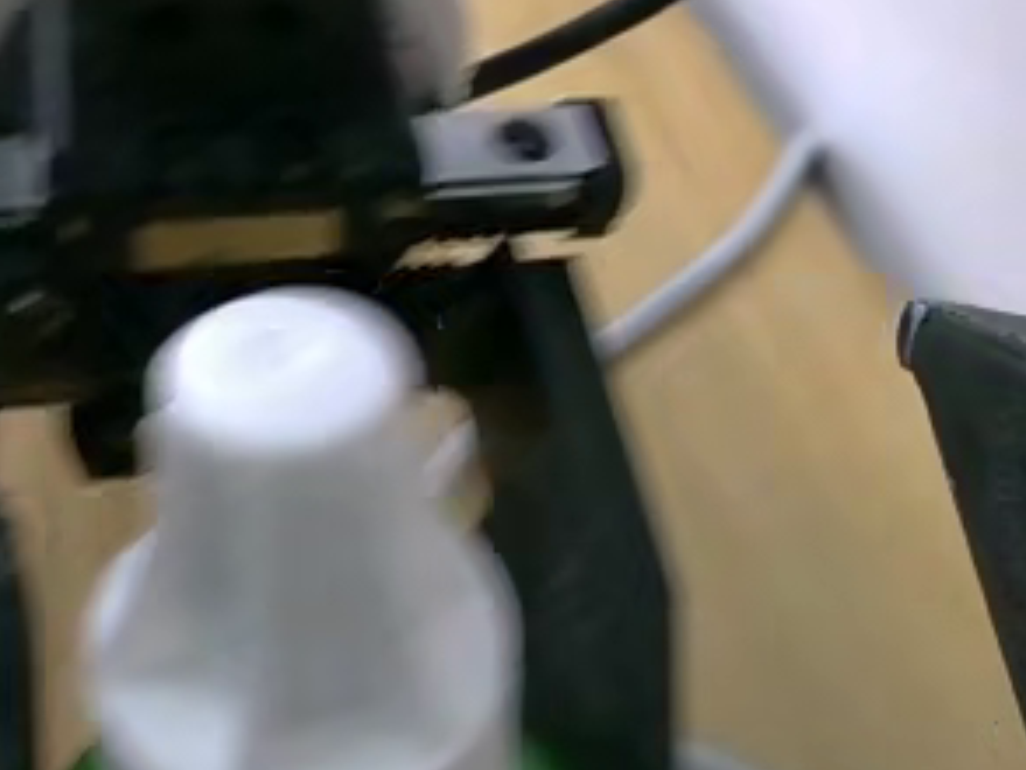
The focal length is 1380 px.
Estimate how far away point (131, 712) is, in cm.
8.7
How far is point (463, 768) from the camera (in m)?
0.087
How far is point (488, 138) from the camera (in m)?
0.140
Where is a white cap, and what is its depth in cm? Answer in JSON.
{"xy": [306, 638], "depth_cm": 8.3}
